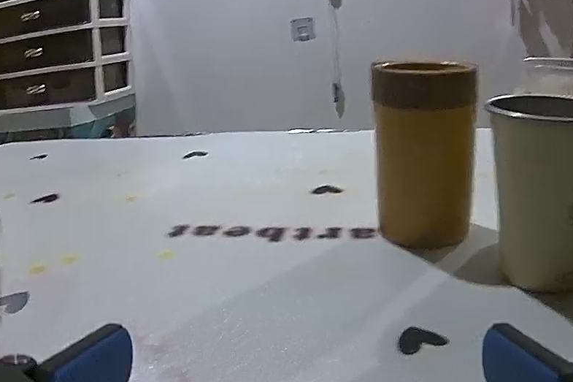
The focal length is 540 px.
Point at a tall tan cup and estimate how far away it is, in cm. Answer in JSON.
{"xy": [423, 104], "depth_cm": 32.4}
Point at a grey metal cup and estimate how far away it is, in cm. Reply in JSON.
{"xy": [553, 143], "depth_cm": 24.9}
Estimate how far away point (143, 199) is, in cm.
49.0
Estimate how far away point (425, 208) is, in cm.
34.8
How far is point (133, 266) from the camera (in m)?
0.35
